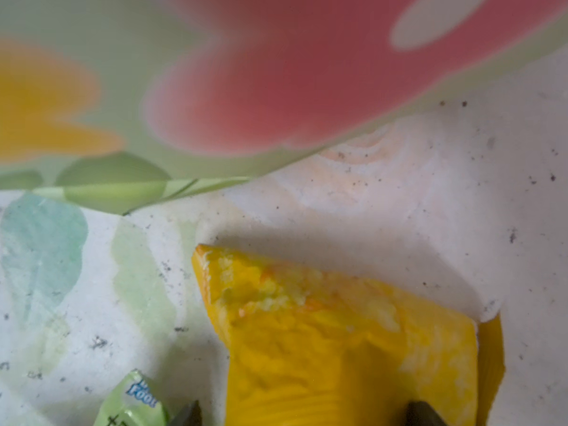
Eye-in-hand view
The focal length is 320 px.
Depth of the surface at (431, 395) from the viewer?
3.2 in.

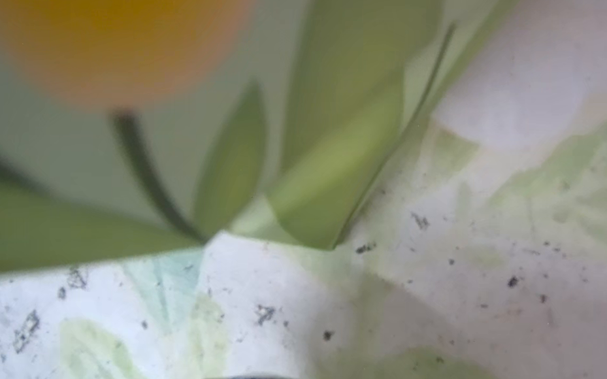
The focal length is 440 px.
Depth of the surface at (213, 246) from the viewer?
4.8 in.

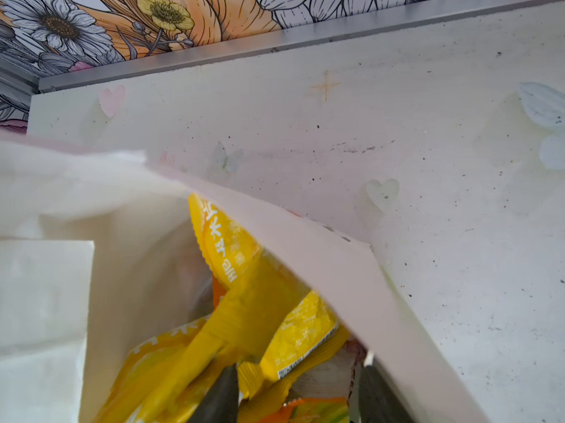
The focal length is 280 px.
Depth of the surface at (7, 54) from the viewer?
19.5 in.

